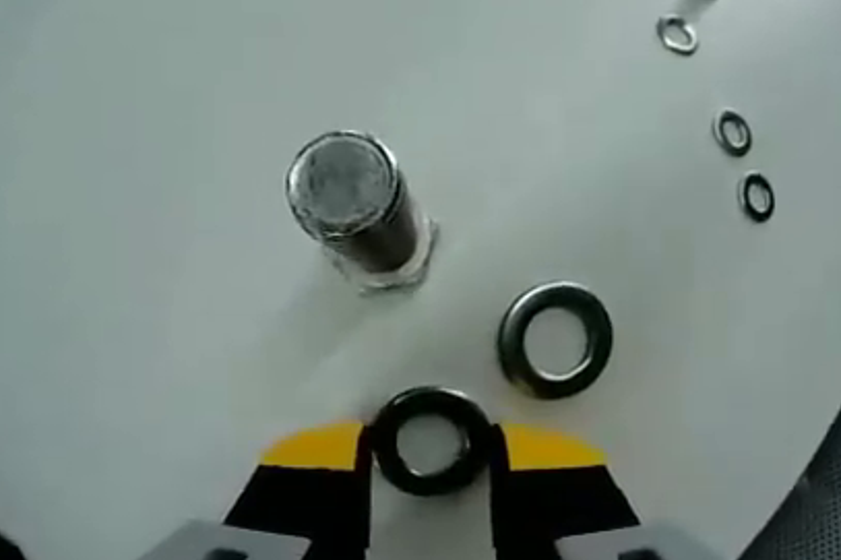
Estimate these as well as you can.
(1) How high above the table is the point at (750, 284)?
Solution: 0.0 centimeters
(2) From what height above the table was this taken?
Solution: 13.3 centimeters
